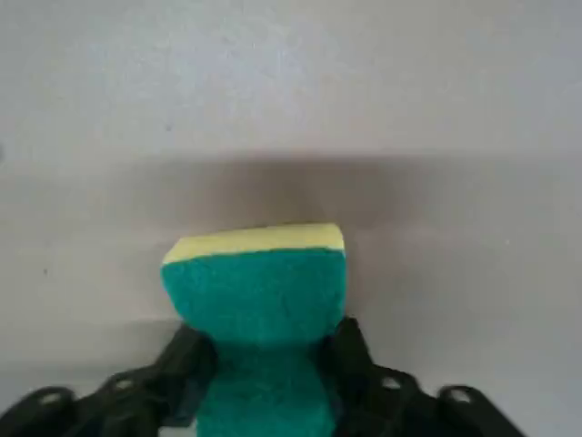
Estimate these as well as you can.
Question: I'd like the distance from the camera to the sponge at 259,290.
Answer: 0.122 metres

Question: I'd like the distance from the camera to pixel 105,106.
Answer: 0.135 metres

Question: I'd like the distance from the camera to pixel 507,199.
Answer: 0.147 metres

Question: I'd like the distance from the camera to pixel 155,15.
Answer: 0.127 metres

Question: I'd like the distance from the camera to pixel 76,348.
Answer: 0.161 metres

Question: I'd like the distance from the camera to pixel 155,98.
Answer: 0.134 metres

